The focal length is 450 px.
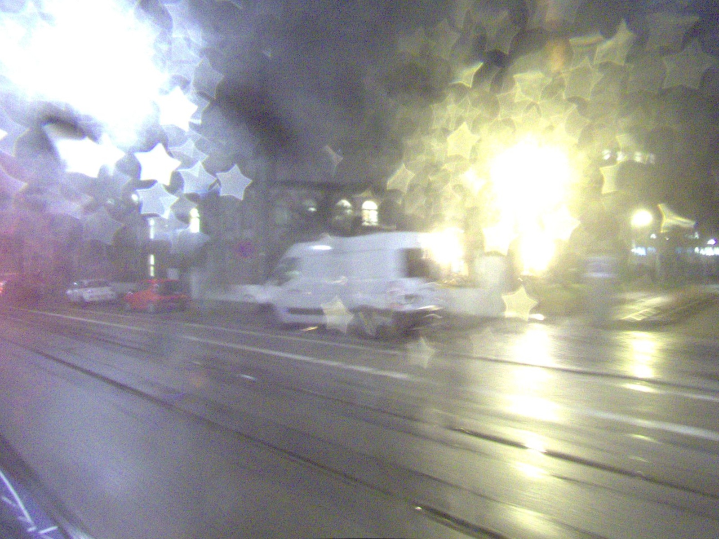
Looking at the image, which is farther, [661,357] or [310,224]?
[310,224]

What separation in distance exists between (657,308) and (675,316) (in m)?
3.08

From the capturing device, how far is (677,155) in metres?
22.4

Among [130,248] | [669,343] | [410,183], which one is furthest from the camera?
[130,248]

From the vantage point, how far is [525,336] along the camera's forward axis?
400 inches

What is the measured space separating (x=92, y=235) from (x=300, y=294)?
53481 mm

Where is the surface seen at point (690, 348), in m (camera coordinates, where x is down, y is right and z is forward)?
(1.47, 6.39, 8.54)

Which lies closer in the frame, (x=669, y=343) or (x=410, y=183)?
(x=669, y=343)

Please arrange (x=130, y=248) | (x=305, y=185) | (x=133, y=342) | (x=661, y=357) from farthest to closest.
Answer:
(x=130, y=248) → (x=305, y=185) → (x=133, y=342) → (x=661, y=357)

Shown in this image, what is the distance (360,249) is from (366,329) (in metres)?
1.86

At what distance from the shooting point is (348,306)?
10.9m

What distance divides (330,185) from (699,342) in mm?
27085

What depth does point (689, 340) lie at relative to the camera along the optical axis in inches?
367

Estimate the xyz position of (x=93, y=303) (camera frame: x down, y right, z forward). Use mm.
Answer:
(1812, -14578, 24812)

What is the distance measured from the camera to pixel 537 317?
13334 mm

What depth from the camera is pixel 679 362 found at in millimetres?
7653

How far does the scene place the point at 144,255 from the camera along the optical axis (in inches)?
2120

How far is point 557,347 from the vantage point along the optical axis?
357 inches

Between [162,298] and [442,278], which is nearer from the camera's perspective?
[442,278]

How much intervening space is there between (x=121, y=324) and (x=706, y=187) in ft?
83.8

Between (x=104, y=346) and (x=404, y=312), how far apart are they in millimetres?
6875

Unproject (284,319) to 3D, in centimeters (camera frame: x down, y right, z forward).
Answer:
(135, -209, 1248)

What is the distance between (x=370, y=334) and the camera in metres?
10.5
